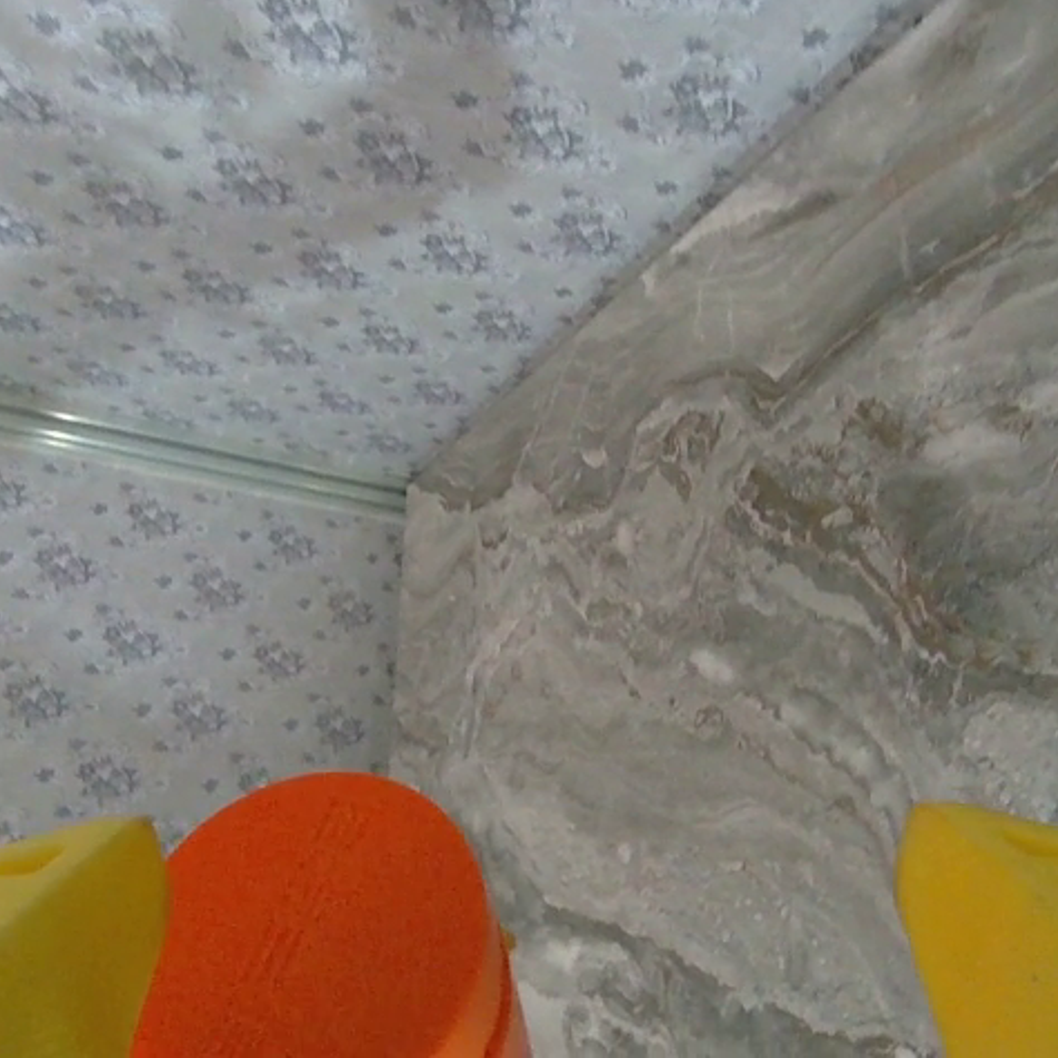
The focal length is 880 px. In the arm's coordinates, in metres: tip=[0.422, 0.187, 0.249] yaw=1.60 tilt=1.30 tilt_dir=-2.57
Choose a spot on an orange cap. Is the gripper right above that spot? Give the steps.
Orange cap: at (331, 934)
Where the gripper would land: right of the picture
Gap right in the picture ≈ -0.034 m
Gap up in the picture ≈ -0.006 m
Picture right, in the arm's axes = (cos(yaw), sin(yaw)) = (cos(1.60), sin(1.60)) = (-0.029, 1.000)
Picture up, in the arm's axes = (-sin(yaw), cos(yaw)) = (-1.000, -0.029)
Move = gap right * picture right + gap up * picture up = -0.034 * (-0.029, 1.000) + (-0.006) * (-1.000, -0.029) = (0.007, -0.034) m
Target = tip + move = (0.422, 0.187) + (0.007, -0.034) = (0.429, 0.153) m
Distance to move = sqrt(0.007^2 + (-0.034)^2) = 0.035 m
Lined up (within 0.02 m)? 0.035 >= 0.02, so no
